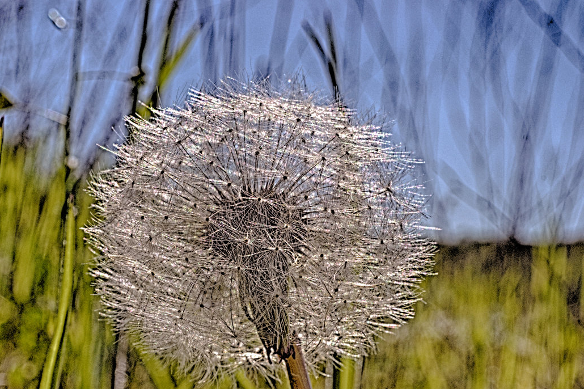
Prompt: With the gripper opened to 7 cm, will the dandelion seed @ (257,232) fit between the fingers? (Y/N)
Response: Y.

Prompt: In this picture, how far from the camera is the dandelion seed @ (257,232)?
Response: 97 mm from the camera.

